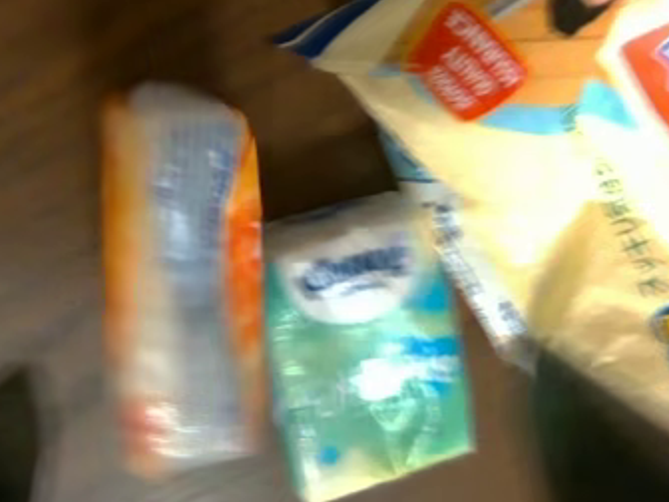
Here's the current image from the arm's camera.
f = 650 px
Operator: How should the gripper move sideways to get away from the wipes pack near <359, 313>: to the left or to the right?
Robot: left
Operator: is the packet near <580, 46> right of my fingertips?
Robot: Yes.
Operator: In the image, to move the packet near <580, 46> to the wipes pack near <359, 313>, is the direction down or up?
Robot: down
